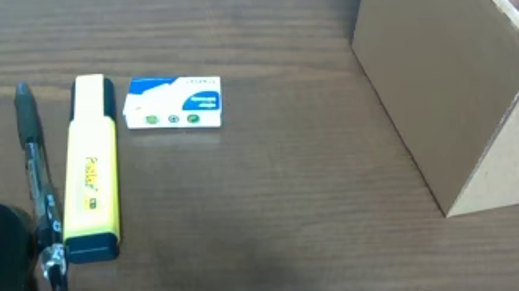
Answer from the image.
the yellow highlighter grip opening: 25mm
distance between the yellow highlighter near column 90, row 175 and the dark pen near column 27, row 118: 63mm
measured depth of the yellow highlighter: 249mm
